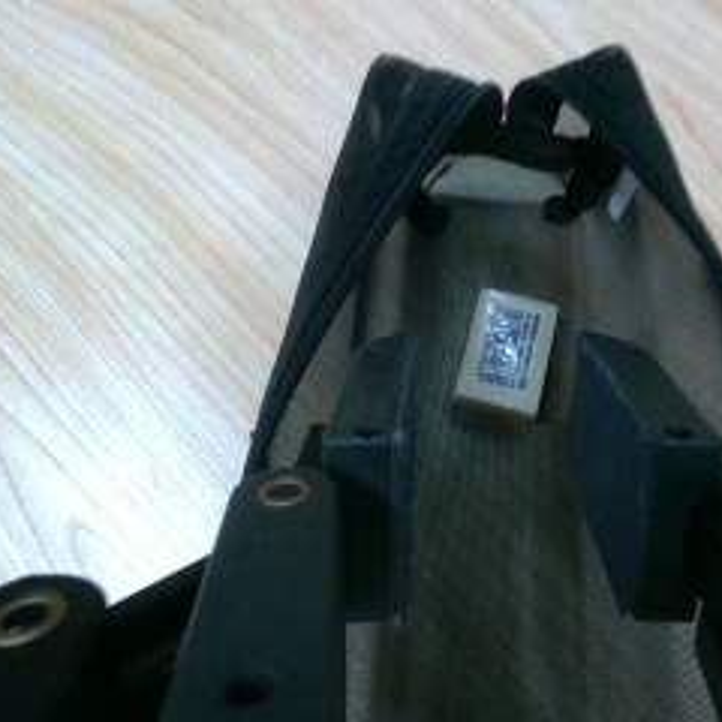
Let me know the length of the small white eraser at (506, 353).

3.2 cm

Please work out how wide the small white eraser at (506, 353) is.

2.2 cm

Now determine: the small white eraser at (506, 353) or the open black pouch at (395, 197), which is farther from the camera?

The small white eraser

